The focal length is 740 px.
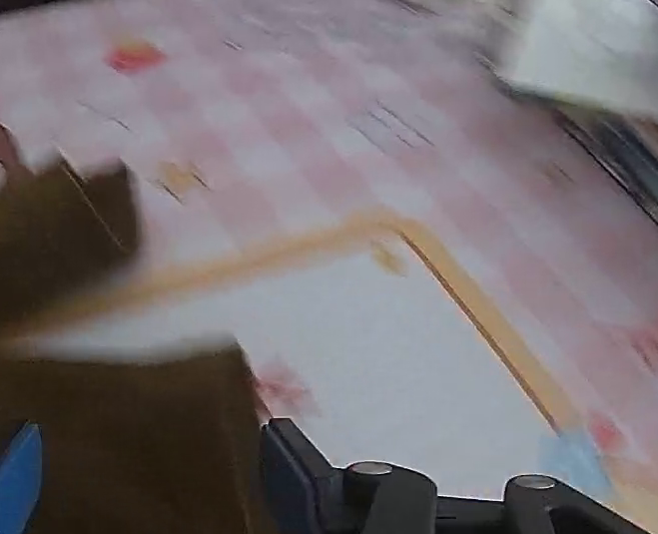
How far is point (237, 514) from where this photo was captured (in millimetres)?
229

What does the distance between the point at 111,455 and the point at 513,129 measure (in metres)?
0.294

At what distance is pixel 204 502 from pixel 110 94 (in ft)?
0.894

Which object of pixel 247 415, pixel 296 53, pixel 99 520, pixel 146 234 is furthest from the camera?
pixel 296 53

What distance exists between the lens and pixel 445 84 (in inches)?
17.76

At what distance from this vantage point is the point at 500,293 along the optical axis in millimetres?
325

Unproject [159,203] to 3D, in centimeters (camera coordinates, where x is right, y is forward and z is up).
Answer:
(-8.0, 34.9, 3.1)

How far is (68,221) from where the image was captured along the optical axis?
0.285 meters

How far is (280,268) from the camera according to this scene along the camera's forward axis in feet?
1.060

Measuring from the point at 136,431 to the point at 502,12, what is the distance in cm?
36.7

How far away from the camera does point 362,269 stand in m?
0.328

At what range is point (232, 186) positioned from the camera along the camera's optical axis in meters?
0.363

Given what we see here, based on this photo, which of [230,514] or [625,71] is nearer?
[230,514]

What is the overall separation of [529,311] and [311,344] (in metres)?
0.098

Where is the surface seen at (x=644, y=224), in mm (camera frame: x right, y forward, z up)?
(169, 371, 22)

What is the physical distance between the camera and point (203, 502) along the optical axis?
0.754 feet

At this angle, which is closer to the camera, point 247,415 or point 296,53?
point 247,415

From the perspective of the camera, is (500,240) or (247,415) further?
(500,240)

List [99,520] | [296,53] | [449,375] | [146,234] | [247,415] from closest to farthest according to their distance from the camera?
[99,520] → [247,415] → [449,375] → [146,234] → [296,53]

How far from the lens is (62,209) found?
286 millimetres

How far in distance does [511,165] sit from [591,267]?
79 millimetres

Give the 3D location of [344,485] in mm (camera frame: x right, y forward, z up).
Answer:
(3, 102, -30)

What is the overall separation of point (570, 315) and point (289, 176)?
0.153m
